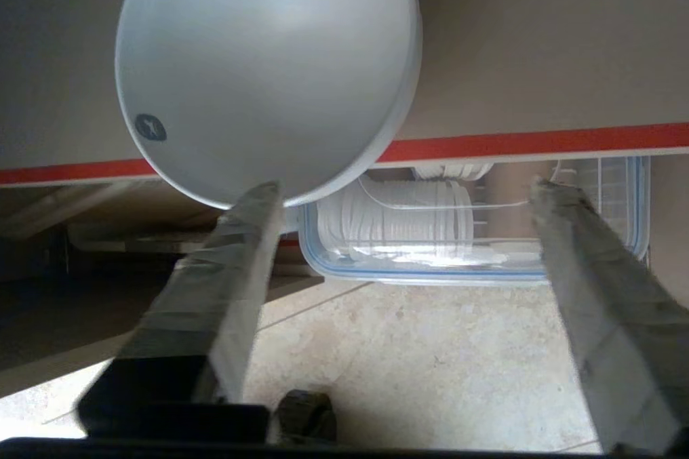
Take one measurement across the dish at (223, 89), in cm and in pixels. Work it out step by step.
Real span ~ 11.8 cm
Endpoints: (116, 89), (415, 89)
Span in pixels = 415 - 116 = 299 px
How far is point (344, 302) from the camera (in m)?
0.73
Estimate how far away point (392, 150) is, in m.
0.20
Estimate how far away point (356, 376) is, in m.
0.72
